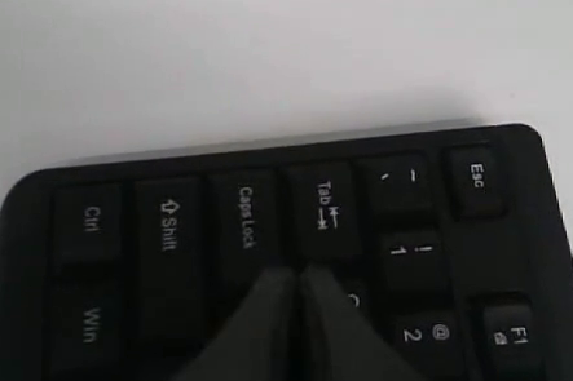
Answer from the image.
alignment offset from the gripper axis to the keyboard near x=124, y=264 (mm) = 40 to the left and 0 up
depth of the keyboard (mm) = 149
